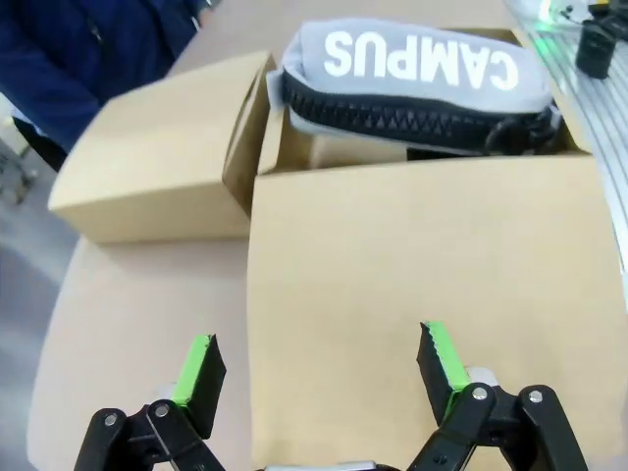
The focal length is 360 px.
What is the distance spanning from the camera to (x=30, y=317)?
139.2cm

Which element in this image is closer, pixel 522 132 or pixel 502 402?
pixel 502 402

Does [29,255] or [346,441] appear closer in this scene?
[346,441]

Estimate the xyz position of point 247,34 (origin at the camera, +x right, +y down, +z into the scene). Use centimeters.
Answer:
(-11.8, -36.9, 55.8)

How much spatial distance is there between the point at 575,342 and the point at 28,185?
9.652ft

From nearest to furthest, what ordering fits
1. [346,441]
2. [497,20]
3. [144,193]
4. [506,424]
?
1. [506,424]
2. [346,441]
3. [144,193]
4. [497,20]

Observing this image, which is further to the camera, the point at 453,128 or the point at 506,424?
the point at 453,128

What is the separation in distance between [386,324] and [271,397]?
0.270ft

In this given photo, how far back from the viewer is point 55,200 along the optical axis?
31.2cm

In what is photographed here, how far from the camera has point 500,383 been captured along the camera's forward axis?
0.165 m

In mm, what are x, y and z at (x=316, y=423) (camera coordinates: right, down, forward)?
(2, 105, 187)

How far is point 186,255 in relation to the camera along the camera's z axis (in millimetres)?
336

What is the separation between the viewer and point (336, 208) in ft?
0.739

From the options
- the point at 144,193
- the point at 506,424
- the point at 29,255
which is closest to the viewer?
the point at 506,424

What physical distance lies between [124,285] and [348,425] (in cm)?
27.8

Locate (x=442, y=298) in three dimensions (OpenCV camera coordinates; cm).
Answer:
(7.2, 3.2, 18.9)

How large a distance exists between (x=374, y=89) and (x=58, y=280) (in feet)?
5.981

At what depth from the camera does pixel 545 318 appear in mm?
168

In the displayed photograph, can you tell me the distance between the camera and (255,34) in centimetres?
54.8

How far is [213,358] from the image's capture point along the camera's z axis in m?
0.130

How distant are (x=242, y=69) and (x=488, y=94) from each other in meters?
0.234

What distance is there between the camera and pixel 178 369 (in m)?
0.280

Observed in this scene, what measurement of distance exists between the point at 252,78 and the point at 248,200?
4.75 inches
